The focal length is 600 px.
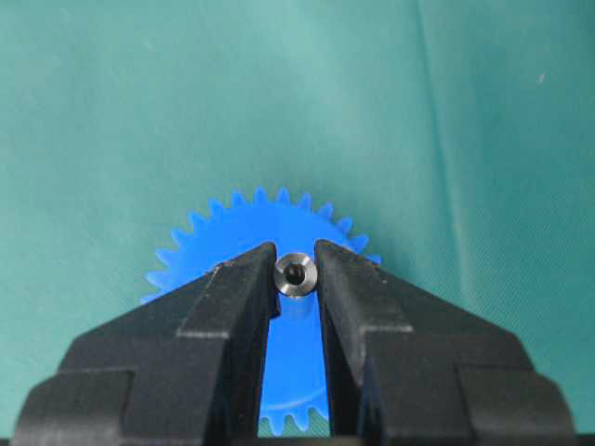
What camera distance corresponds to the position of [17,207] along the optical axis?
0.264 metres

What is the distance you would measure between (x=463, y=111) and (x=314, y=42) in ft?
0.254

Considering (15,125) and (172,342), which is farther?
(15,125)

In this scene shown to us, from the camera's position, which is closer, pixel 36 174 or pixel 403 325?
pixel 403 325

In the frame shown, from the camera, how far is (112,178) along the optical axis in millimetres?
269

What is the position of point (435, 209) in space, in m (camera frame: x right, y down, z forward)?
(0.063, -0.010, 0.270)

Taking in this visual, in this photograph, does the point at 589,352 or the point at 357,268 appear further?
the point at 589,352

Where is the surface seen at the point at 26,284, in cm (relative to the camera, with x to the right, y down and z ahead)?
(-11.4, 2.2, 25.7)

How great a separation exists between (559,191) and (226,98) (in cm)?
15.8

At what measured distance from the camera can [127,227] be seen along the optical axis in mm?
264

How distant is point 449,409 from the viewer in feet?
0.242

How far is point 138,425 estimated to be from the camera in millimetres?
70

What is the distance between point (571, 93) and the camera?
287 mm

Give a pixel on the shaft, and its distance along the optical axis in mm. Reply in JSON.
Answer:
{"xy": [296, 275], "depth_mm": 158}

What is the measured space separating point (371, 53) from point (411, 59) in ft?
0.063

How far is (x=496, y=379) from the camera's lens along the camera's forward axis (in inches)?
3.10

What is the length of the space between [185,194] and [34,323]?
3.27 inches

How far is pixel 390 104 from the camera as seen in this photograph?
11.09 inches
